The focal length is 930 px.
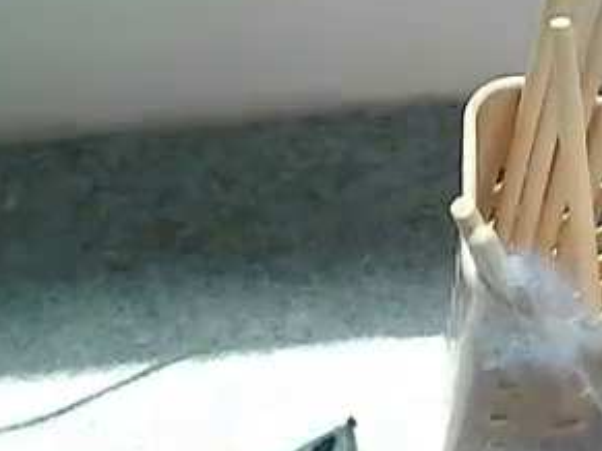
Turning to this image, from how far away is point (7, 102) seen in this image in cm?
43.2

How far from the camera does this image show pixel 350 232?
0.407 meters

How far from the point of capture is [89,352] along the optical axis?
37.1cm

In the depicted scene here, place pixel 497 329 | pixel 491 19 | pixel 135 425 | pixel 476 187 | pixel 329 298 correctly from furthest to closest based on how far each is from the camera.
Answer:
pixel 491 19 > pixel 329 298 > pixel 135 425 > pixel 476 187 > pixel 497 329

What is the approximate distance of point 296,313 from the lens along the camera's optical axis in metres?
0.379

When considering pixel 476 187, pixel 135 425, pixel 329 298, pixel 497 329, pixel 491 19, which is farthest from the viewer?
pixel 491 19

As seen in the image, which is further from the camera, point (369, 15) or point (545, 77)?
point (369, 15)

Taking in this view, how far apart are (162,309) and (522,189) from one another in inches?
7.83

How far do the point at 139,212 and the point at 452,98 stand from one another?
0.158m

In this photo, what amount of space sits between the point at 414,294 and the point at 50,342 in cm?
14.5

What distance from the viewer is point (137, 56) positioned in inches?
16.56

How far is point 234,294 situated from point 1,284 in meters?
0.094

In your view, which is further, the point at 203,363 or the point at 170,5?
the point at 170,5

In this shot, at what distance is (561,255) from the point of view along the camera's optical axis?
21.9 centimetres

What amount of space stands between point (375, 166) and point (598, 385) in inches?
9.48

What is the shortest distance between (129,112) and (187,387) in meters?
0.145

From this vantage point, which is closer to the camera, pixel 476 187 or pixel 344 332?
pixel 476 187

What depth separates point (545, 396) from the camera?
21.2cm

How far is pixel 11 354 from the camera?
37.2 cm

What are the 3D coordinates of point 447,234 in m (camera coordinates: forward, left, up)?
(0.404, -0.064, -0.004)

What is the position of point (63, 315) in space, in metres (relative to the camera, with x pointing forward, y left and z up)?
(0.383, 0.094, -0.036)

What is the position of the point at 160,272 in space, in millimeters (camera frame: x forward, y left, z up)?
(396, 58, -20)

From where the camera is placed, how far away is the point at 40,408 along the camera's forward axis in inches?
14.00
